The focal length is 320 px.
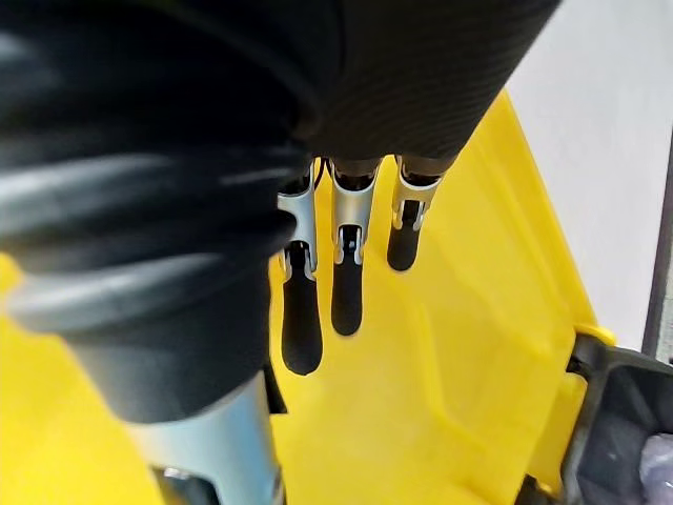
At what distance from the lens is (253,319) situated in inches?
2.36

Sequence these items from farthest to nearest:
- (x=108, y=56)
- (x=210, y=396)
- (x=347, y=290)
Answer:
(x=347, y=290) → (x=210, y=396) → (x=108, y=56)

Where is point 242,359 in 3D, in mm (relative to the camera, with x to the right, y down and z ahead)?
(-16, 18, 60)

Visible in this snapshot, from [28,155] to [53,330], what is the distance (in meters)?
0.026

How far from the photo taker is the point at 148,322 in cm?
5.0

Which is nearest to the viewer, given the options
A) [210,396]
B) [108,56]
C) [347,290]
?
[108,56]

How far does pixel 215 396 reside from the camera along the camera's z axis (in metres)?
0.059

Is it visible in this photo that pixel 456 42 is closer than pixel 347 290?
Yes

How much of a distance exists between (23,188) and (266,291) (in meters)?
0.038

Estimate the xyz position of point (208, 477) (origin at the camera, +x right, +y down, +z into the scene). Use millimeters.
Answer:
(-24, 43, 64)

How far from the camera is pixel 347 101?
2.53 inches

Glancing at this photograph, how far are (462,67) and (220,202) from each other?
53mm

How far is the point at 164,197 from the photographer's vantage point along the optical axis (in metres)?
0.045

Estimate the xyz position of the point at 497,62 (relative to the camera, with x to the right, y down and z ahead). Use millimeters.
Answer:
(33, -40, 62)

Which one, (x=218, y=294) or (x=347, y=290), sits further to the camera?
(x=347, y=290)

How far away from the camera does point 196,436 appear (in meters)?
0.060

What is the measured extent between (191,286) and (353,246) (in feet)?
0.313

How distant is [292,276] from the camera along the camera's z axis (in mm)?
123

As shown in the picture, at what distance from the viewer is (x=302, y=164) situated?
6.1cm

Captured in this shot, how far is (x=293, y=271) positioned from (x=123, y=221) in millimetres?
80

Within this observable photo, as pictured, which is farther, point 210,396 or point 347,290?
point 347,290

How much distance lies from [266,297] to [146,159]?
31mm

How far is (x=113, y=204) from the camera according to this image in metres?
0.044
